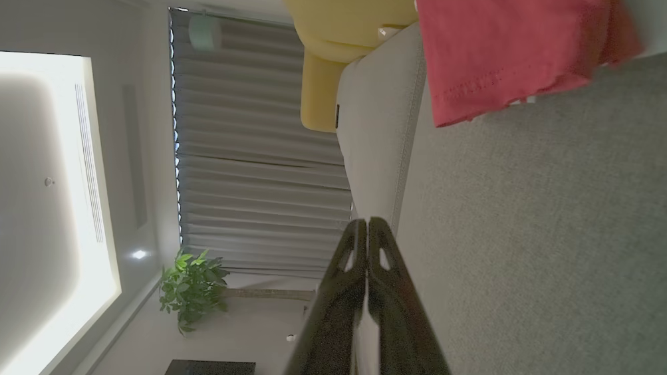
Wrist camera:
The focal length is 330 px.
- Is the spot at pixel (135, 66) further back in the scene than the spot at pixel (155, 227)?
- no
- How far back from the lens is the spot at pixel (212, 72)? I need it in m. Tell me briefly.
- Seen from the camera, the spot at pixel (212, 72) lies at a depth of 3.64 metres.
- distance the spot at pixel (259, 301) and the spot at pixel (237, 127)
I need it in m. Tell me briefly.
- Going straight from the spot at pixel (259, 301) to the spot at pixel (237, 127) covers 2.00 metres.
- Work out how far the spot at pixel (259, 301) is from the camera's viewpoint. I need it in m. Tell me briefly.
- Measured from the camera, the spot at pixel (259, 301) is 3.82 metres away.
- What is the distance between the camera and the spot at pixel (307, 153)? I need it in m. Tell me briefly.
- From the viewpoint of this photo, the spot at pixel (307, 153) is 3.91 metres away.
- Quick one: depth of the spot at pixel (237, 127)? I need it in m. Tell me briefly.
- In camera coordinates, the spot at pixel (237, 127) has a depth of 3.80 metres.
